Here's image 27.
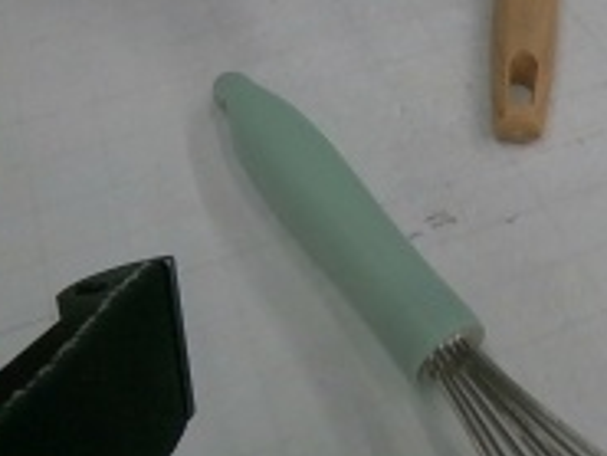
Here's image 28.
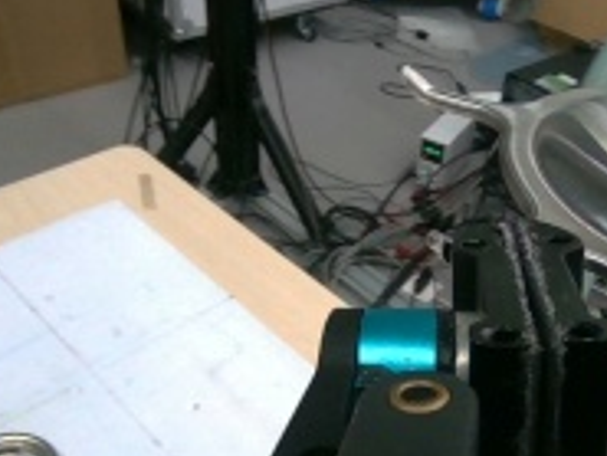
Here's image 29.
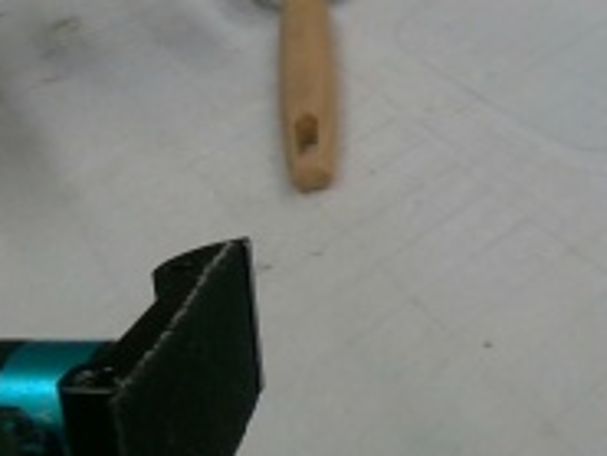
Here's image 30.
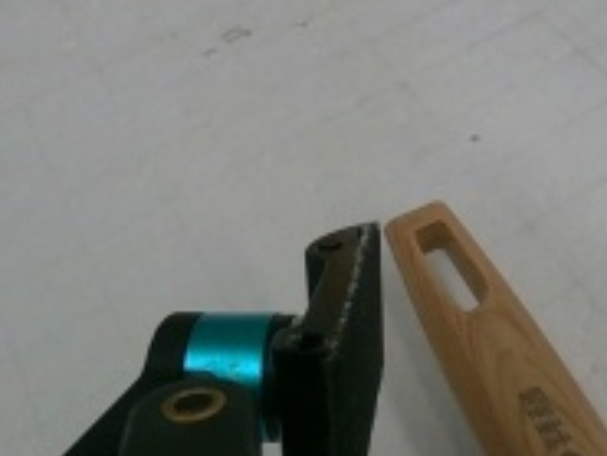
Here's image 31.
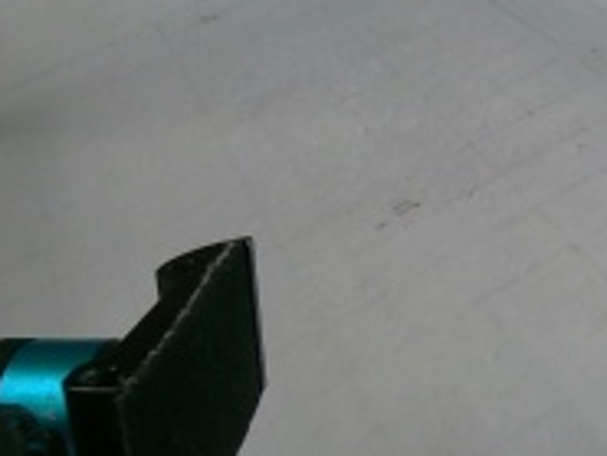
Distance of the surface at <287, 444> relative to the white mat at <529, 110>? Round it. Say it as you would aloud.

fourteen centimetres

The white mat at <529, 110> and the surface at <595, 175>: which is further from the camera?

the white mat at <529, 110>

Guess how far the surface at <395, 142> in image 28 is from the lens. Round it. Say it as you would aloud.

two hundred fourteen centimetres

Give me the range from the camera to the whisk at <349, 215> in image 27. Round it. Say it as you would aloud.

twenty centimetres

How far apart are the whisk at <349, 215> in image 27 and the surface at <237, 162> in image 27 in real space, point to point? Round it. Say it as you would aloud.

five centimetres

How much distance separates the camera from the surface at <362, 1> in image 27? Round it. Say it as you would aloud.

twenty-eight centimetres

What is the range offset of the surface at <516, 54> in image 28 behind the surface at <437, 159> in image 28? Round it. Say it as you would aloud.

eighty centimetres

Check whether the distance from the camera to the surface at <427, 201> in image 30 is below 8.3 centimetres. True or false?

false

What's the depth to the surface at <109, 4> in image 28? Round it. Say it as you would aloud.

two hundred twenty-four centimetres

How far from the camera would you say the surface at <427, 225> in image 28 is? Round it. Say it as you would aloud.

one hundred seventy-eight centimetres

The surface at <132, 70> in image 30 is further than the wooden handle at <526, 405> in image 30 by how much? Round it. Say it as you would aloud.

ten centimetres

